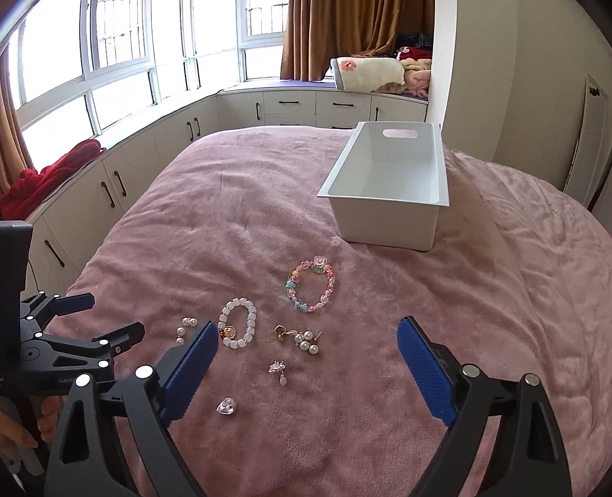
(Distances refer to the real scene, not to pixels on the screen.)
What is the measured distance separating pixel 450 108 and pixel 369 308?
1227 millimetres

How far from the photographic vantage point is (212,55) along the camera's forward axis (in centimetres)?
166.3

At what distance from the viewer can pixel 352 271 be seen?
342 millimetres

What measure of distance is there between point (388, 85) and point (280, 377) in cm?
157.9

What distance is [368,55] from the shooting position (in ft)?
4.271

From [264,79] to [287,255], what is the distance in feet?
6.768

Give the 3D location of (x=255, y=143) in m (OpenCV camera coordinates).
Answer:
(-0.140, -0.290, 0.624)

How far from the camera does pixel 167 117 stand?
101.2 centimetres

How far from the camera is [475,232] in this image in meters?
0.330

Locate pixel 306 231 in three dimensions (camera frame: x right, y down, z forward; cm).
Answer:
(0.0, -2.7, 39.4)

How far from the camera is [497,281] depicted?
263 mm

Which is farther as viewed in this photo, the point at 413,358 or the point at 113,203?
the point at 113,203

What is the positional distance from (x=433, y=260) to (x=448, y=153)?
0.394 metres

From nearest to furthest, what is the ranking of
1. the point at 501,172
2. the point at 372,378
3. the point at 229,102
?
the point at 372,378, the point at 501,172, the point at 229,102

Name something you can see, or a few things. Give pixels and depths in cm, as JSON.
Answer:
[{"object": "white bin", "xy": [388, 227], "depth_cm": 33.9}, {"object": "pink blanket", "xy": [468, 306], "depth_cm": 25.8}]

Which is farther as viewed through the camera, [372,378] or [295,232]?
[295,232]

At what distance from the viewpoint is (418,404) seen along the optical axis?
0.202 metres

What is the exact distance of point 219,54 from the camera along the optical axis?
1654 mm
